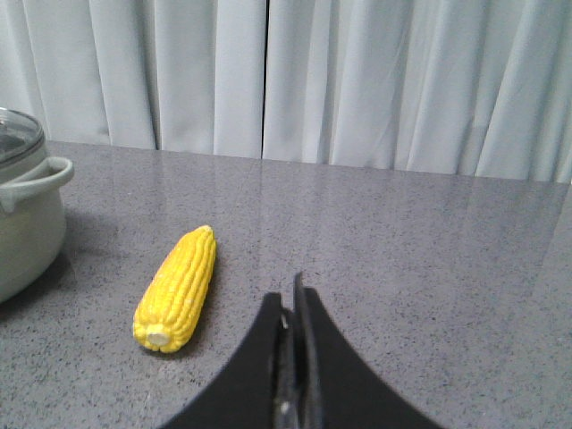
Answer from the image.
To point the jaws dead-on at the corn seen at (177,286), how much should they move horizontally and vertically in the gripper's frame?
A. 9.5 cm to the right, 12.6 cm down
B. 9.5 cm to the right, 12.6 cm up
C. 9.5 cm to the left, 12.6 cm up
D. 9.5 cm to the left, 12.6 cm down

D

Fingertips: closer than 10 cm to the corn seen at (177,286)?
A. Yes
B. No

B

